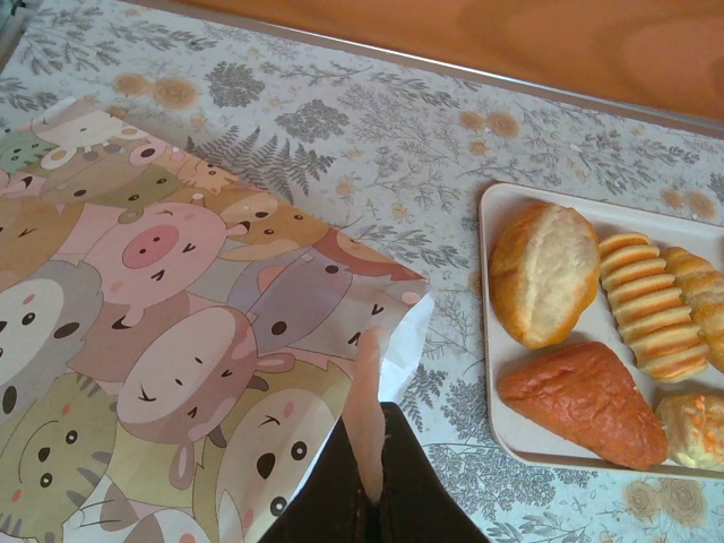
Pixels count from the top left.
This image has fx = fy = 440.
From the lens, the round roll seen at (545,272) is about 0.367 m away.
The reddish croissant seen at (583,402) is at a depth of 0.338 m.
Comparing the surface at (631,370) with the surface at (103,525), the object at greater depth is the surface at (631,370).
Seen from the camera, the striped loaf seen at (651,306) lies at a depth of 0.399 m.
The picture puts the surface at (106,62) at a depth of 0.429 m.
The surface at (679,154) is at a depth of 0.557 m.
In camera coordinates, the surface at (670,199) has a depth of 0.518 m.
